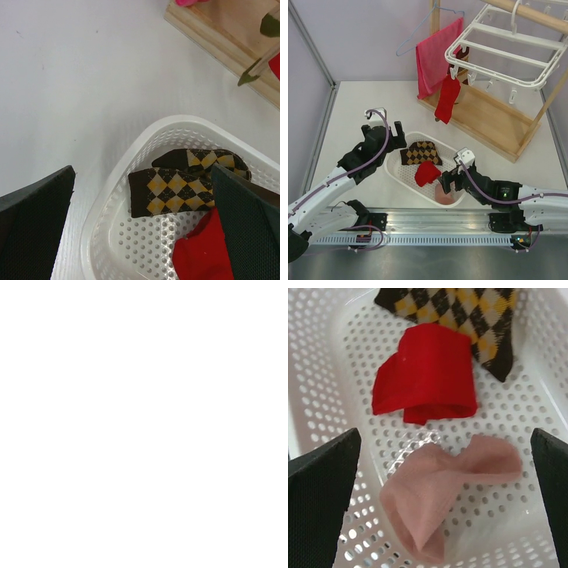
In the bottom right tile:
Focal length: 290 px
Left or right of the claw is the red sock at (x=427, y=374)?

Left.

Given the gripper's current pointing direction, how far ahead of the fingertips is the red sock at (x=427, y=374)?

9.2 cm.

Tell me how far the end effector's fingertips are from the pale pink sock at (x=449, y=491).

9.9 cm.

